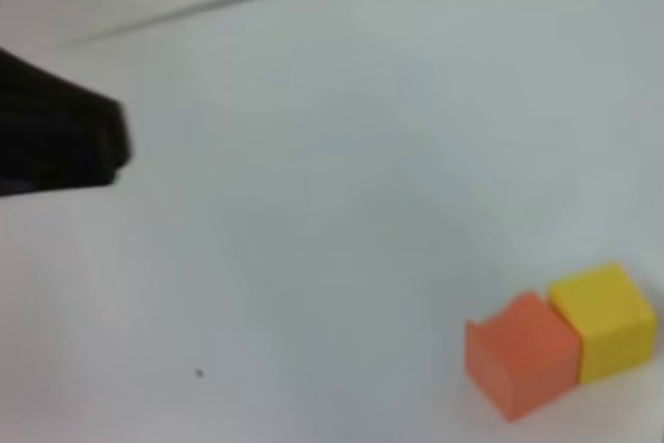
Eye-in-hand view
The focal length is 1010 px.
How far away does the orange block sit from the point where this was shot? Round it.
The distance between the lens and the orange block is 17in.
would the orange block be more than 3in across
No.
